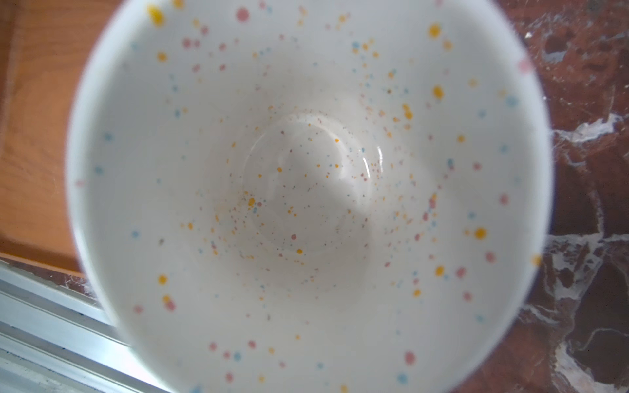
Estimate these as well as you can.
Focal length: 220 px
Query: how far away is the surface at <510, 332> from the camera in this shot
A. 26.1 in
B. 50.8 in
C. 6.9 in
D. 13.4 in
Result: C. 6.9 in
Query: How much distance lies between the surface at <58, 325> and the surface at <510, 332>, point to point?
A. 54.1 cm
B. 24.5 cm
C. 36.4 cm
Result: C. 36.4 cm
